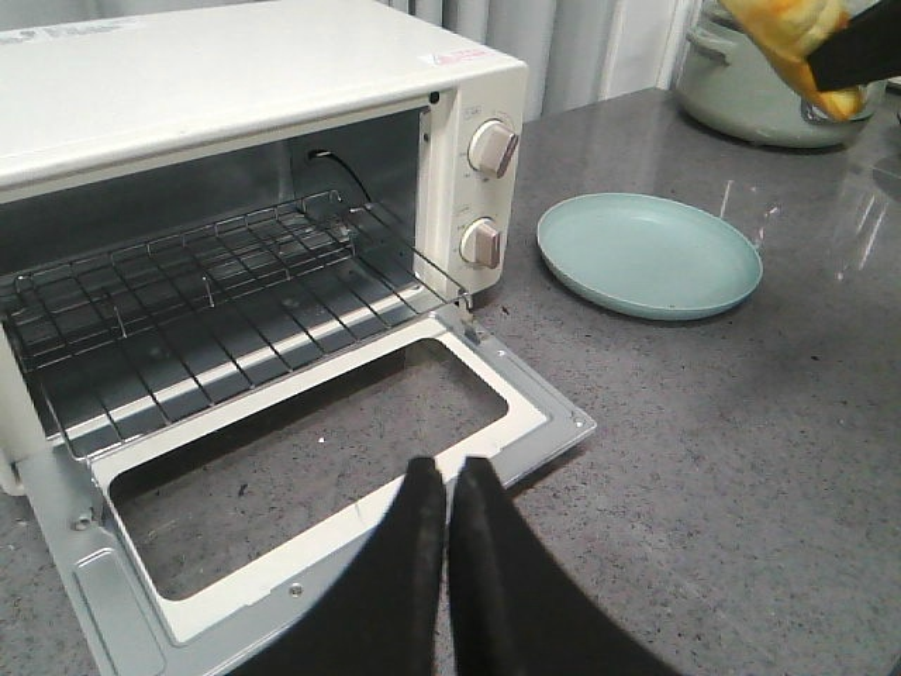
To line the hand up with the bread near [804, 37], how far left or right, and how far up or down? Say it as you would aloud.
Right: one hundred eighty-one millimetres, up: seventy-seven millimetres
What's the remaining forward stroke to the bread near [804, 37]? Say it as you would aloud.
Two hundred seventy-six millimetres
